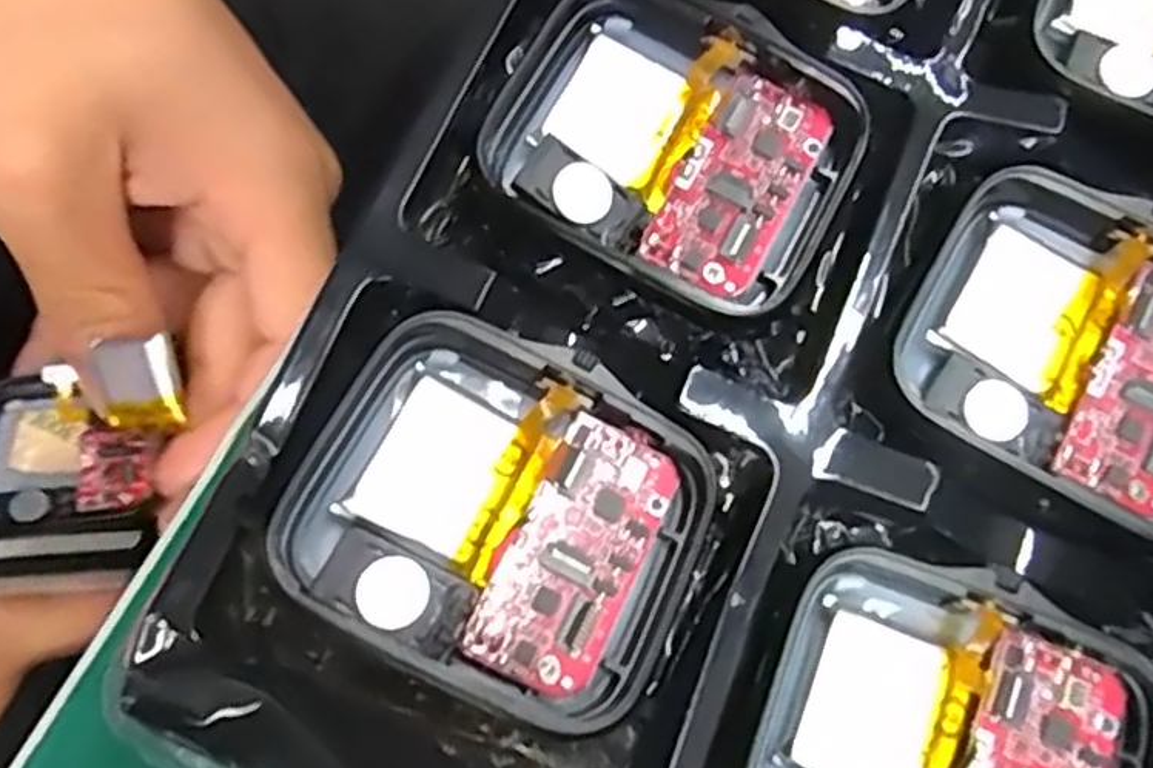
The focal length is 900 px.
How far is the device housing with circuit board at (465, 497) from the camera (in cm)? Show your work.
Edges: (322, 435), (671, 628)
Real span ≈ 4.4 cm
Span in the image = sqrt((671 - 322)^2 + (628 - 435)^2) = 399 px
Depth = focal length * real span / span in the image = 900 * 4.4 / 399 = 9.9 cm
